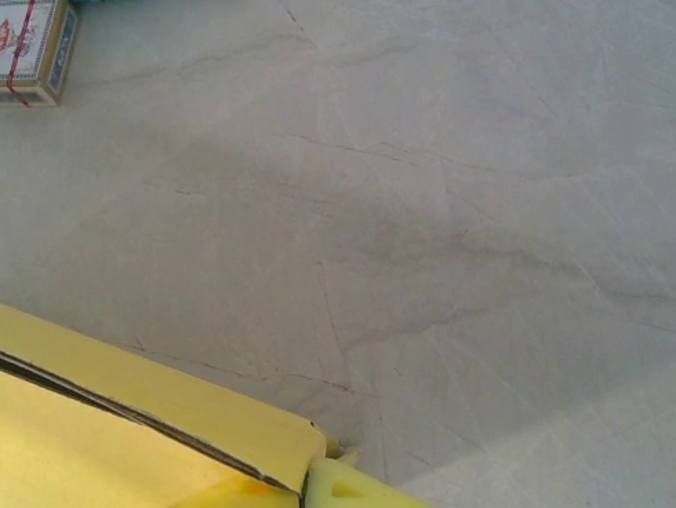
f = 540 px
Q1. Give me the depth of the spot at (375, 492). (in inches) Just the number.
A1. 3.0

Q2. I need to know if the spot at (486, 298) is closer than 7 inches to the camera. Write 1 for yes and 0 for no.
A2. 0

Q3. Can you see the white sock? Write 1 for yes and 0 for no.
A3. 0

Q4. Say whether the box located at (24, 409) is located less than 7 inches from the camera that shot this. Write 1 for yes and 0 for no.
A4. 1

